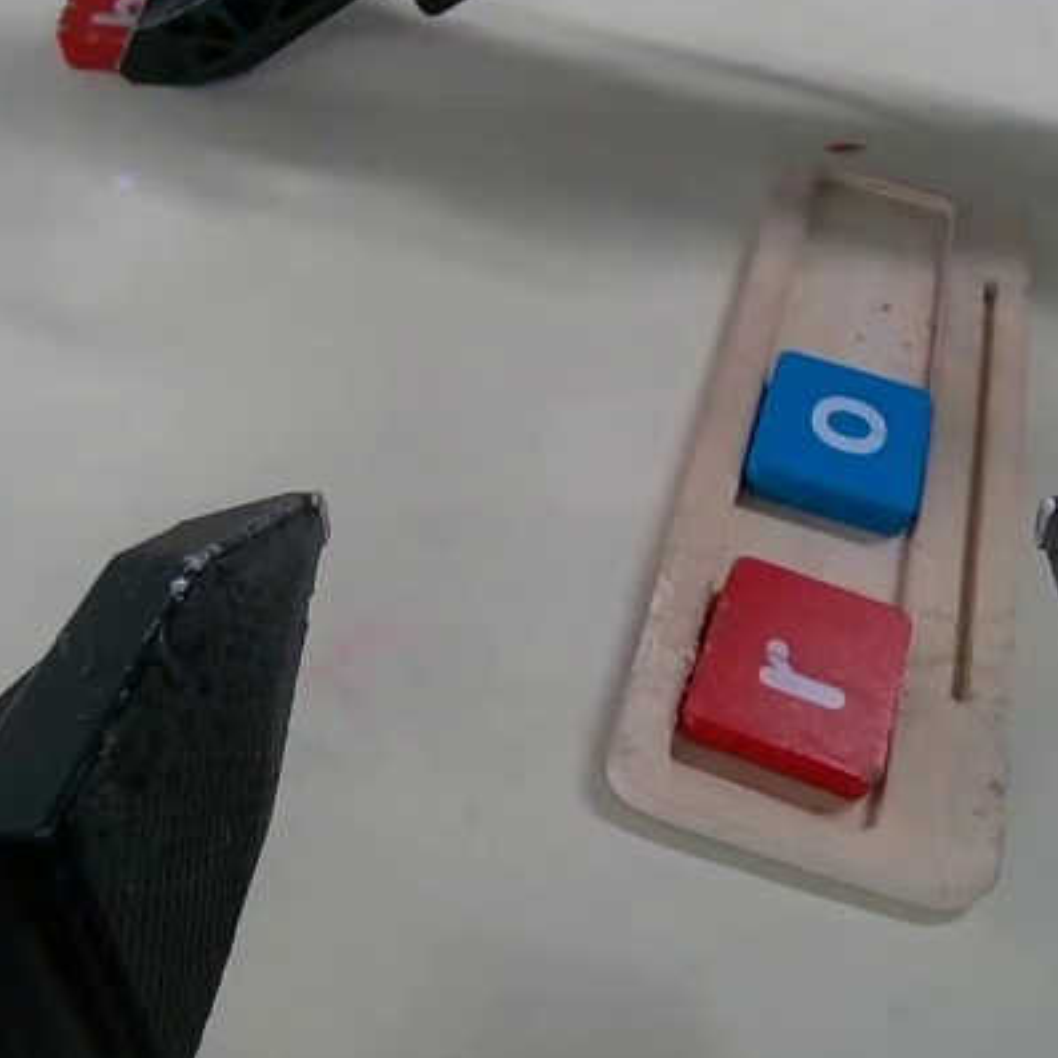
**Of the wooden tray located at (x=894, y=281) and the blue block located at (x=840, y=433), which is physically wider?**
The wooden tray.

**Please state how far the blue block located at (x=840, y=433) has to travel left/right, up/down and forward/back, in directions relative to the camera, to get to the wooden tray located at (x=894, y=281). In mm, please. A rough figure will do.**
Right by 21 mm, up by 35 mm, forward by 39 mm.

